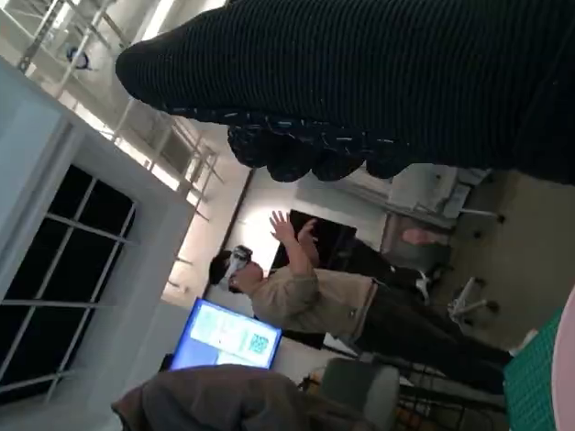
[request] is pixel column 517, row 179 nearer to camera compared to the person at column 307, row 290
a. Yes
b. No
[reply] b. No
